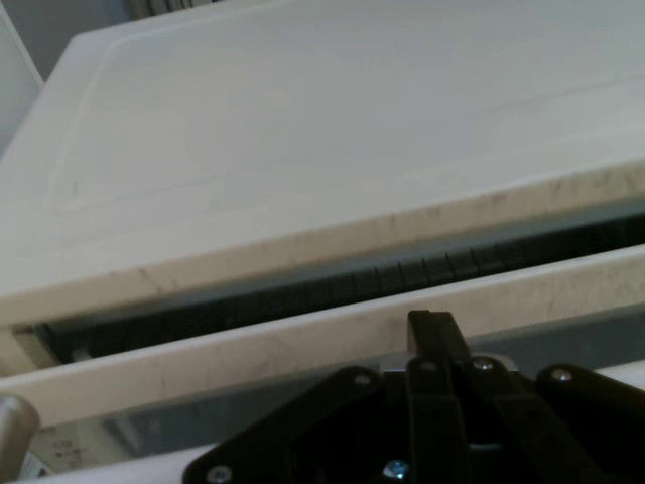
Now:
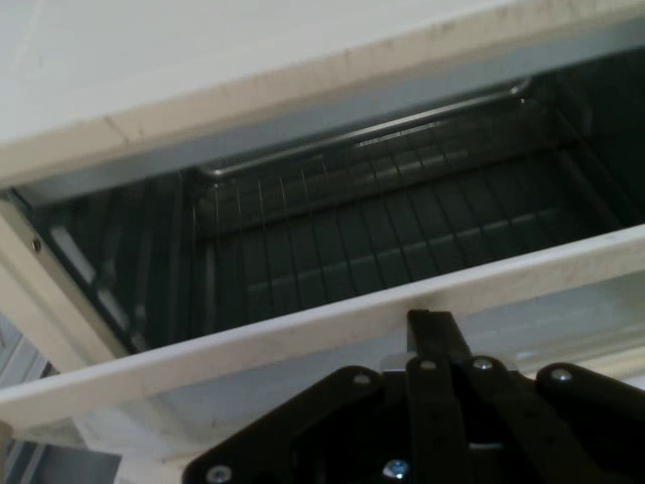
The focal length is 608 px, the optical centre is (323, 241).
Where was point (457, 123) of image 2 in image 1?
hidden
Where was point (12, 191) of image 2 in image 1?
[41, 324]
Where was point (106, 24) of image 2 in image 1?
[144, 147]
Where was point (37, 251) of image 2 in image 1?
hidden
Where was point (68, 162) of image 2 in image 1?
[96, 308]
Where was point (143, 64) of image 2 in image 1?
[181, 204]
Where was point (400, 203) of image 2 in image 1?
hidden
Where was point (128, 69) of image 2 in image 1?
[165, 208]
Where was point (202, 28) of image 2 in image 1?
[242, 165]
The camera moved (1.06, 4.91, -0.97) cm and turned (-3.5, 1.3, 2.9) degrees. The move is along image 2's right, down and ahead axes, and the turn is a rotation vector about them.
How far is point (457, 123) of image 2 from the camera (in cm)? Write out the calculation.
Same point in image 1: hidden, so can't triangulate
Estimated depth: about 65.4 cm
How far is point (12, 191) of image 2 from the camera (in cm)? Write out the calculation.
Same point in image 1: (41, 324)
Lens distortion: small
With the camera's turn undone = (41, 324) rotated by (3.5, -1.3, -2.9) degrees = (30, 302)
Parallax in y = 302 - 191 = 111 px
Pixels from centre = 302 - 241 = 61 px
Depth = (focal length * move down - pixels from centre * move ahead) / parallax = (608 * 4.91 - 61 * (-0.97)) / 111 = (2985.28 - (-59.17)) / 111 = 3044.45 / 111 = 27.4 cm
